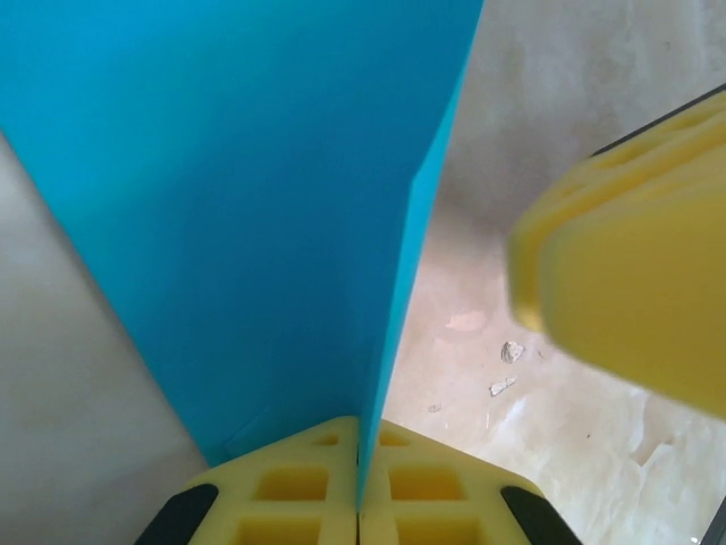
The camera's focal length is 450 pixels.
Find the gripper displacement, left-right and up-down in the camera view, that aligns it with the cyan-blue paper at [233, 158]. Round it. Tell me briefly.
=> The move is 2 cm left and 6 cm up.
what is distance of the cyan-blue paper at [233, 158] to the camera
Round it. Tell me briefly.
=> The camera is 8 cm from the cyan-blue paper at [233, 158].
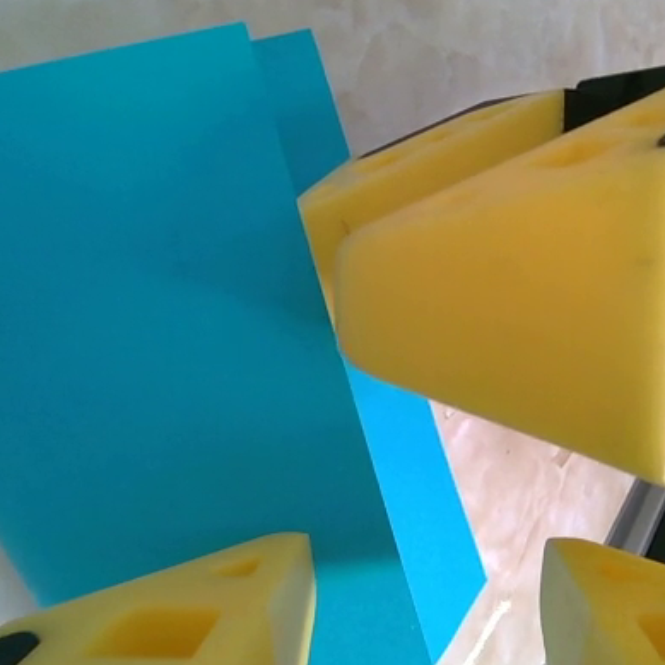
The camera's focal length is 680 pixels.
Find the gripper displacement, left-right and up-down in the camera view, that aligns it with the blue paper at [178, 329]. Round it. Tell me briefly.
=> The move is 3 cm left and 3 cm up.
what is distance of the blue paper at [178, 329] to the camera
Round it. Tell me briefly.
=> The camera is 9 cm from the blue paper at [178, 329].
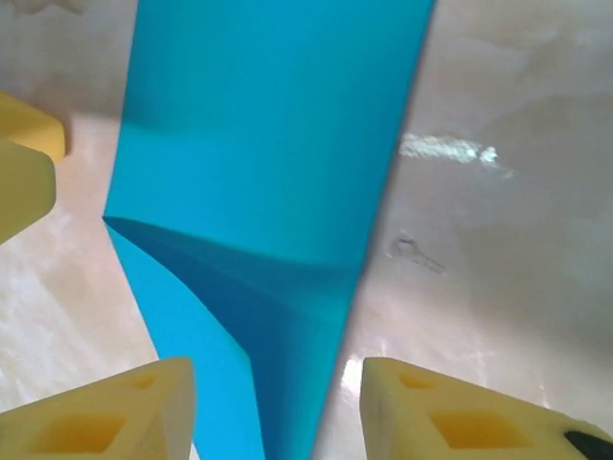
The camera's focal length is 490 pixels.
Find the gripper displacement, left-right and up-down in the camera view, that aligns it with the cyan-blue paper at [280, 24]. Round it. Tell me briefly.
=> The move is 0 cm right and 6 cm up.
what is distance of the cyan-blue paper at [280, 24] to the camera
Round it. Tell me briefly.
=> The camera is 13 cm from the cyan-blue paper at [280, 24].
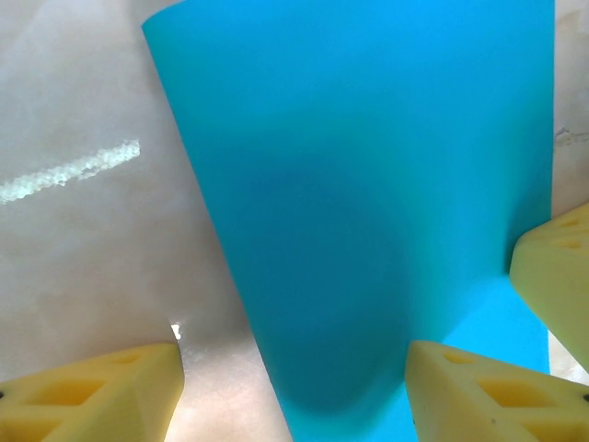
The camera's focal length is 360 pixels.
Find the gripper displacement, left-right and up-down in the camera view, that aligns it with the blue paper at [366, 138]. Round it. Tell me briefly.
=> The move is 2 cm right and 5 cm up.
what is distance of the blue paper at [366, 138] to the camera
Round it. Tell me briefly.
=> The camera is 8 cm from the blue paper at [366, 138].
